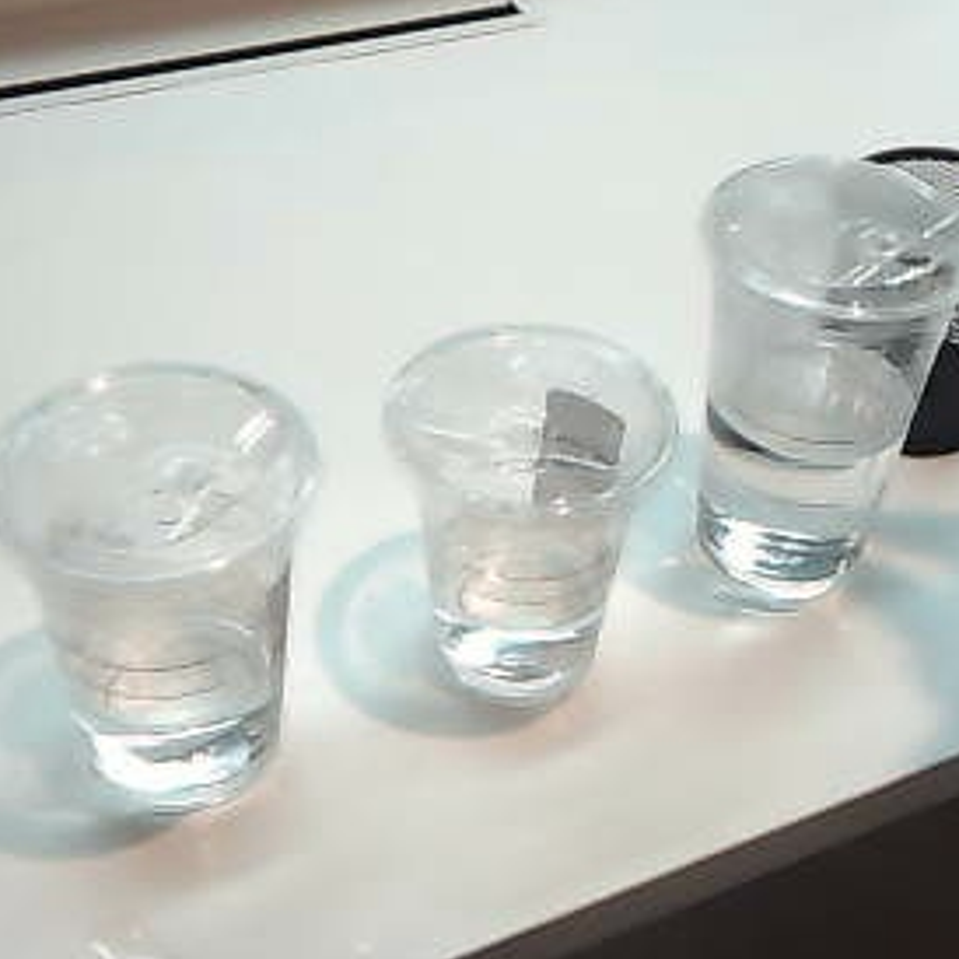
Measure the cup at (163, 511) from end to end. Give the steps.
Physical size ≈ 13.9 cm
Endpoints: (103, 374), (270, 755)
Size in pixels = √((270 − 103)² + (755 − 374)²) = 416 px
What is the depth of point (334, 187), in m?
0.813
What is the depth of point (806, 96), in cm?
91.0
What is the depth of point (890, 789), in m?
0.543
